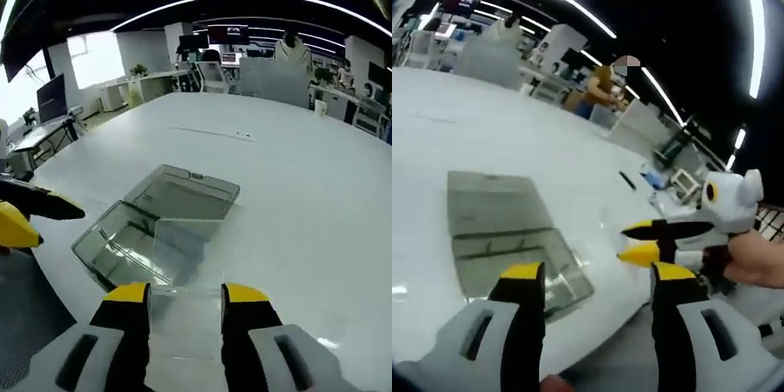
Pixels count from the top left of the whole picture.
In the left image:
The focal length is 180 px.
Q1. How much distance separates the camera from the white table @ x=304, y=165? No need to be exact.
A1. 40cm

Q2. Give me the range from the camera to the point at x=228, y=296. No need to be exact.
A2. 9cm

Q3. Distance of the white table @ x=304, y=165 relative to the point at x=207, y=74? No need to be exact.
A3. 218cm

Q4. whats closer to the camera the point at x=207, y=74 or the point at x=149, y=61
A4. The point at x=207, y=74

